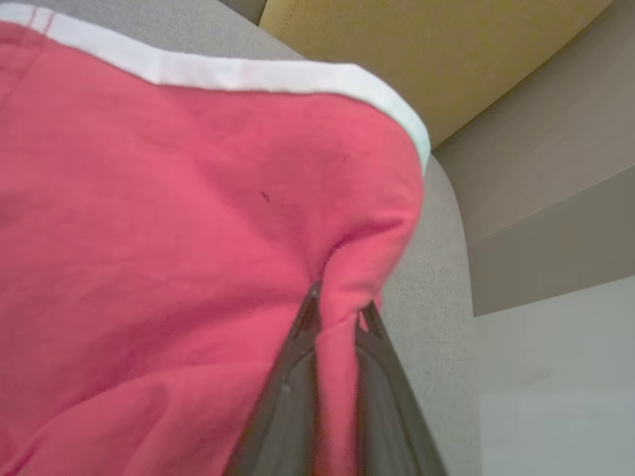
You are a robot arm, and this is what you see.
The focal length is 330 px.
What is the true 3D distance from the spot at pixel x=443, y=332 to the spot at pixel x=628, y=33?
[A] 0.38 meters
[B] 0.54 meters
A
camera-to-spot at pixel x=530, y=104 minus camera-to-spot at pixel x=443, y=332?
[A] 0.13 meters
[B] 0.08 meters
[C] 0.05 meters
A
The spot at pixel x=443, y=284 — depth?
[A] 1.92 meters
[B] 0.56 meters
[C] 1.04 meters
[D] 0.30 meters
D
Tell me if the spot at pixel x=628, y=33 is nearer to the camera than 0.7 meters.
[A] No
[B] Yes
B
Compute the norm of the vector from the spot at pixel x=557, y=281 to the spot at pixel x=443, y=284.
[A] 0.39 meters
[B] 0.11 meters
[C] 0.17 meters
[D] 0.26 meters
D
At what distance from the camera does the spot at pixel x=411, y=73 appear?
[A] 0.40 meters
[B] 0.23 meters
A
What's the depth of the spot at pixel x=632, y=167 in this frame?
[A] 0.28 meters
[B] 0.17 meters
A
